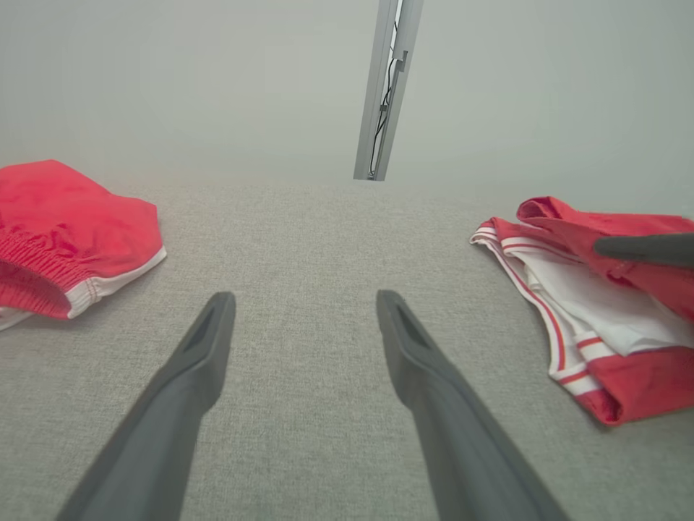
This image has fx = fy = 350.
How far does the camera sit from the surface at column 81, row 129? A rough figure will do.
approx. 0.70 meters
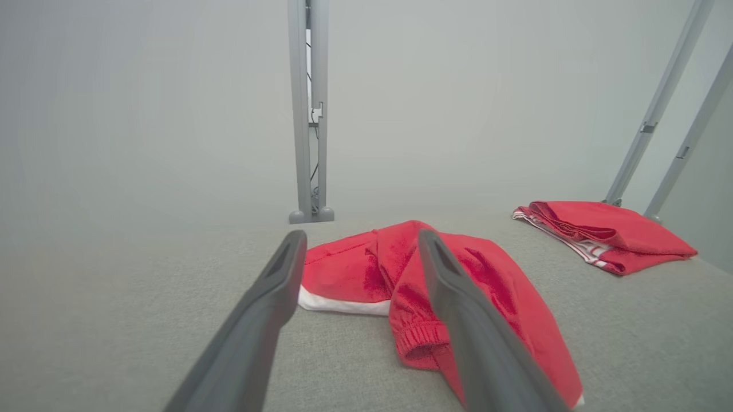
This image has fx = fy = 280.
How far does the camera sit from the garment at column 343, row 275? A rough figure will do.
approx. 0.26 meters
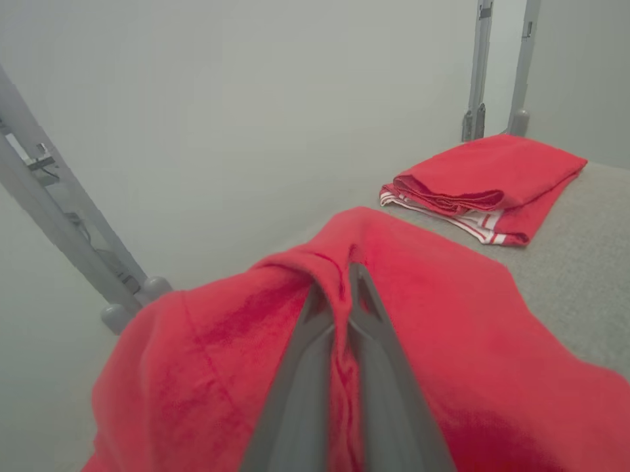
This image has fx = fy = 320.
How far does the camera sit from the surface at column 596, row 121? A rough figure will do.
approx. 0.68 meters
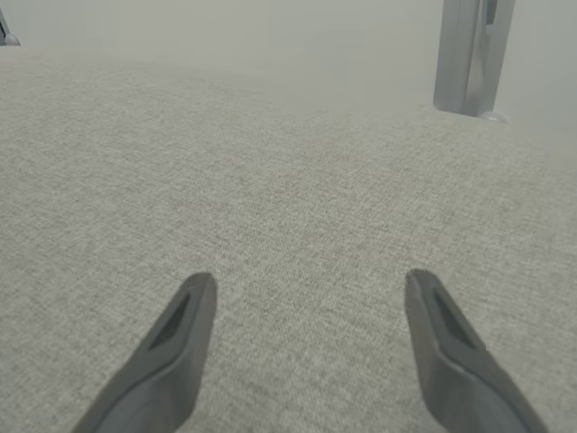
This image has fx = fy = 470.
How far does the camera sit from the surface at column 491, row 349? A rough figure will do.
approx. 0.11 meters
